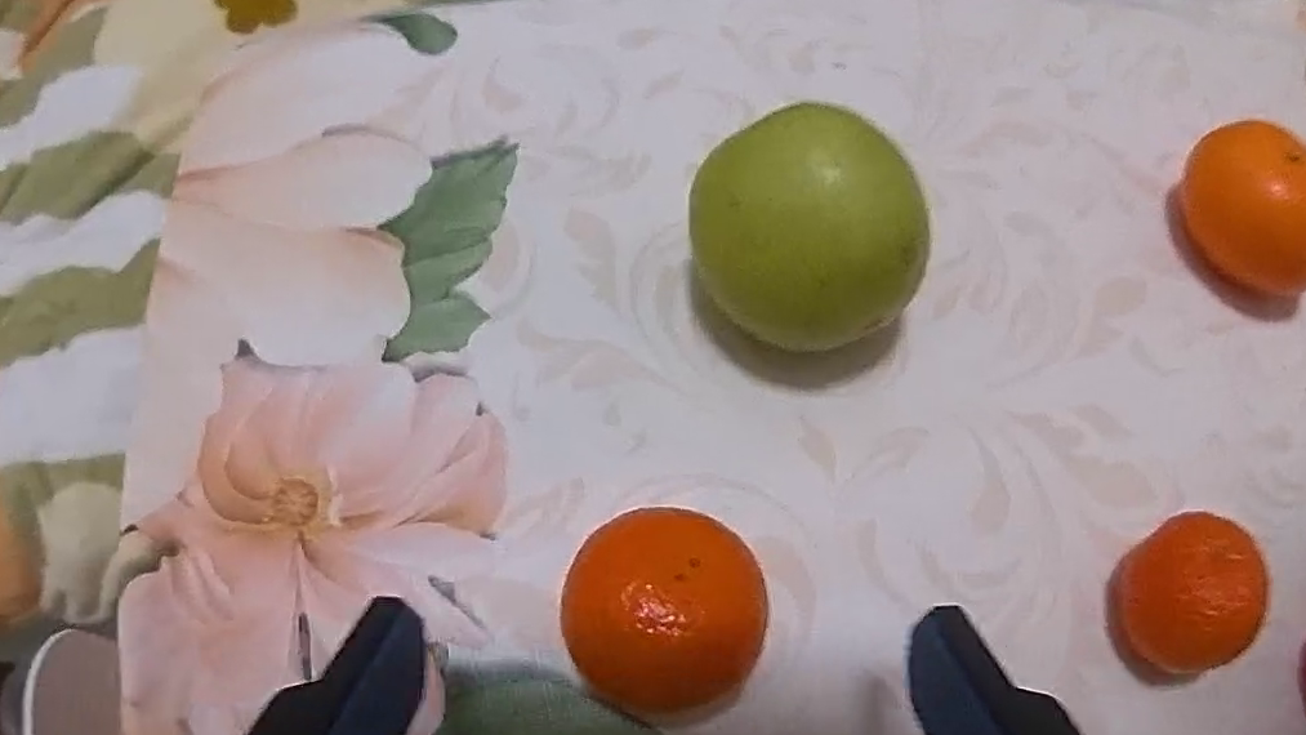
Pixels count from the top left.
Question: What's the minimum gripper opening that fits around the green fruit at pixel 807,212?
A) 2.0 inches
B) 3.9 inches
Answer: A

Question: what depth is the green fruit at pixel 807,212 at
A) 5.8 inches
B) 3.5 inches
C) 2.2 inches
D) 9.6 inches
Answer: A

